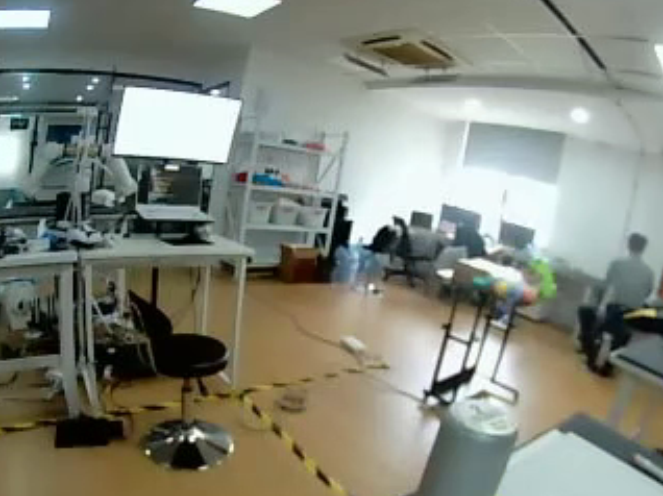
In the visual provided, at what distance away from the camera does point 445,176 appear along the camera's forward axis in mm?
5992

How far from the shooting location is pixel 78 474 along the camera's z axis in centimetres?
130.7

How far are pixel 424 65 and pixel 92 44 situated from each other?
3756mm

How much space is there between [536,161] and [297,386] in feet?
13.10

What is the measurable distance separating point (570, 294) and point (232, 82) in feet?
15.02

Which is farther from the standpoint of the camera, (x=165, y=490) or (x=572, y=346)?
(x=572, y=346)

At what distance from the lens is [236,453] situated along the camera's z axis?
165.1cm

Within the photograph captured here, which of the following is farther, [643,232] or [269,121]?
[269,121]

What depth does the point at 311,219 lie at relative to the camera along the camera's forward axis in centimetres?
509.4

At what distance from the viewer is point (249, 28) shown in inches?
156.69

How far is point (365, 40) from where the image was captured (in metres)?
3.96

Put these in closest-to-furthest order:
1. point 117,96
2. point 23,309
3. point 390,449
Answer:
point 390,449, point 23,309, point 117,96

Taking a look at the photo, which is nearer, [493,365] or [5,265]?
[5,265]

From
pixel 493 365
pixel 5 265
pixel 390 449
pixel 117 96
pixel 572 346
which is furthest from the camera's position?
pixel 117 96

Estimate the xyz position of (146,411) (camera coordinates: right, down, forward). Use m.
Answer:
(-0.879, 0.724, 1.837)

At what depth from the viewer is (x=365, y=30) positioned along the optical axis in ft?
12.10

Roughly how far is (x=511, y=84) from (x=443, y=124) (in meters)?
2.07

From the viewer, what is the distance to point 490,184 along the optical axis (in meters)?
5.22

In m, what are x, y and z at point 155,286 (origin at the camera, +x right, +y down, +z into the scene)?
(-0.975, 0.178, 2.312)

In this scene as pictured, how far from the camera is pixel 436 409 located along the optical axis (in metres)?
2.33

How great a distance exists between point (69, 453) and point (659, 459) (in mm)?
1918

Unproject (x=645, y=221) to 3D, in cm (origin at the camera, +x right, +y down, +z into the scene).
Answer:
(322.7, -47.5, 379.1)

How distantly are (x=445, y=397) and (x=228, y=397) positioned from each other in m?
1.26
